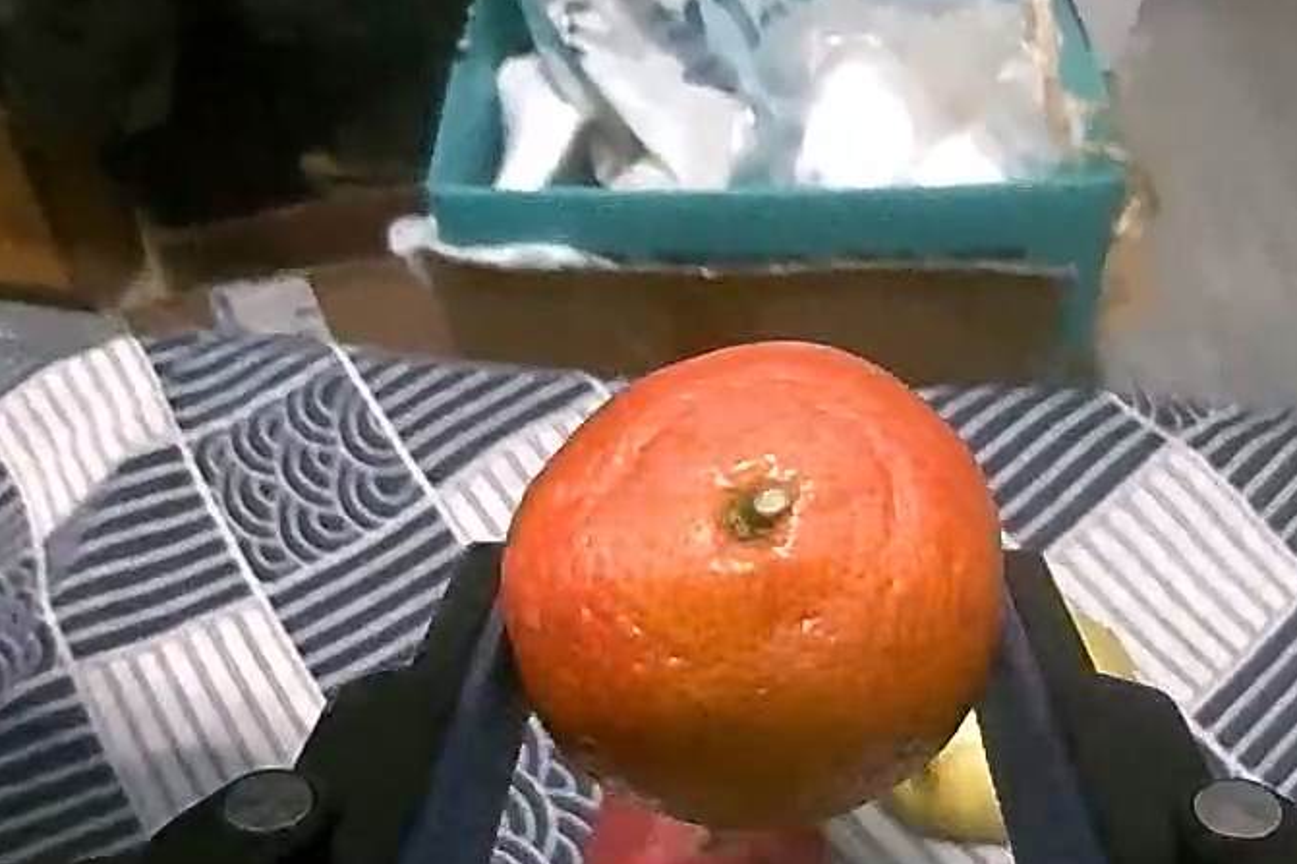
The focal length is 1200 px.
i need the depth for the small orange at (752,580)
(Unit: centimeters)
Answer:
9.2 centimeters, roughly.
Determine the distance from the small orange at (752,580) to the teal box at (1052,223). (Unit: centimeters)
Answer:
About 51.4 centimeters.
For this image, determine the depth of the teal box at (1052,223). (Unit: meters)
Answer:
0.581 meters from the camera.
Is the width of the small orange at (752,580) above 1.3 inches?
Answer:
yes
